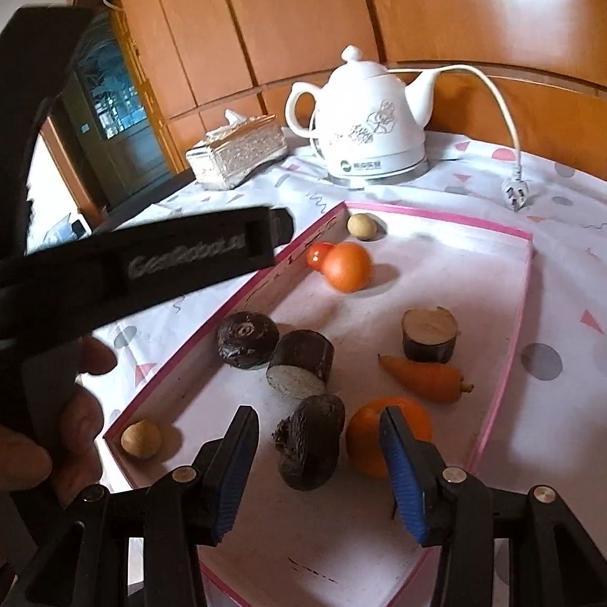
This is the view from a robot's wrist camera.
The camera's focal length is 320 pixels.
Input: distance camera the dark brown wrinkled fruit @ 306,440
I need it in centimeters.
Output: 13.0 centimeters
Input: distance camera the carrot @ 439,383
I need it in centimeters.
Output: 15.7 centimeters
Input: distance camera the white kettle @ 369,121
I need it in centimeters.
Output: 32.1 centimeters
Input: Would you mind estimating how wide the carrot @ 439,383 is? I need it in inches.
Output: 0.7 inches
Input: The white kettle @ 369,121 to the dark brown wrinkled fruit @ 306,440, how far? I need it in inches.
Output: 14.1 inches
